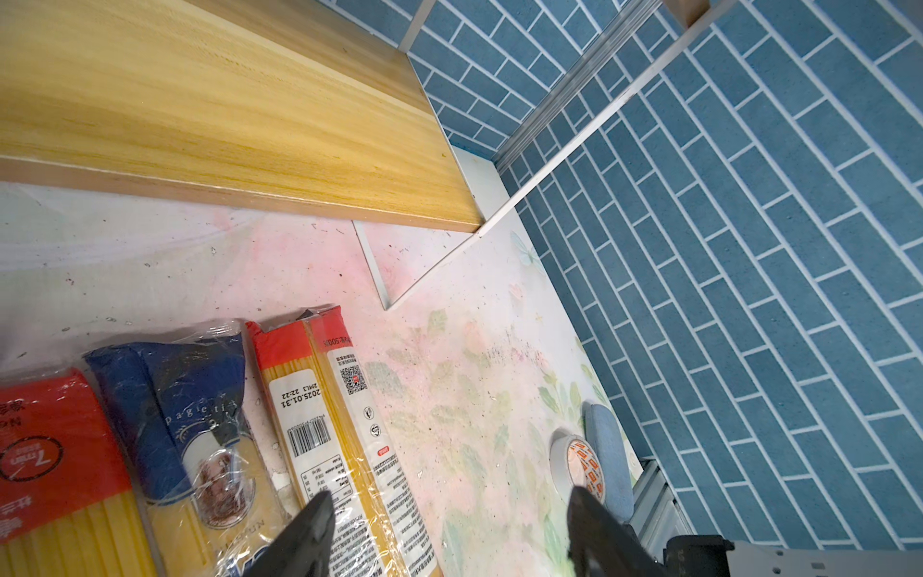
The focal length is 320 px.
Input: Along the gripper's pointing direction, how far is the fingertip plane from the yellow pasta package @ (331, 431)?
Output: About 12.5cm along the axis.
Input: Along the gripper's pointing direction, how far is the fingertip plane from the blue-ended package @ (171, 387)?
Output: About 9.8cm along the axis.
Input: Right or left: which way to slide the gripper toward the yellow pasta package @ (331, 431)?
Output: The yellow pasta package @ (331, 431)? left.
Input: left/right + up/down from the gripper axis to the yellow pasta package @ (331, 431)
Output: You'd move 9.4cm left and 10.8cm down.
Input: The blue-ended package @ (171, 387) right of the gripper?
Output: no
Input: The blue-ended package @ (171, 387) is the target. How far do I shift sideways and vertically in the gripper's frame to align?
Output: It's 17.6cm left and 4.5cm down.
